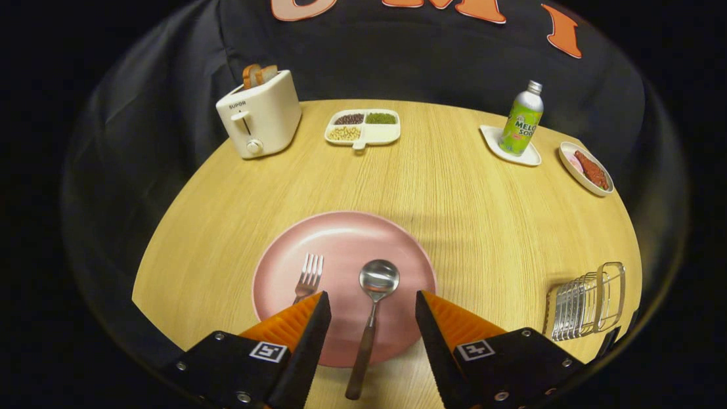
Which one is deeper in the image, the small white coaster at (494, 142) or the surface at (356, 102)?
the surface at (356, 102)
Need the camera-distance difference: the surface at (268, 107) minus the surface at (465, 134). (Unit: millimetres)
-107 millimetres
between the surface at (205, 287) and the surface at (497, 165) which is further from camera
the surface at (497, 165)
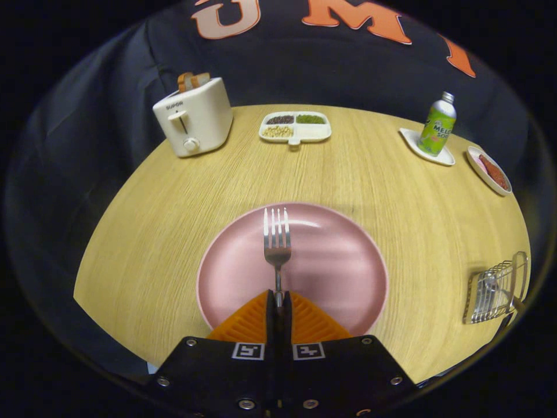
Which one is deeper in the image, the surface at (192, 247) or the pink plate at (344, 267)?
the surface at (192, 247)
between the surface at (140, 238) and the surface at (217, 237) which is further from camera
the surface at (140, 238)
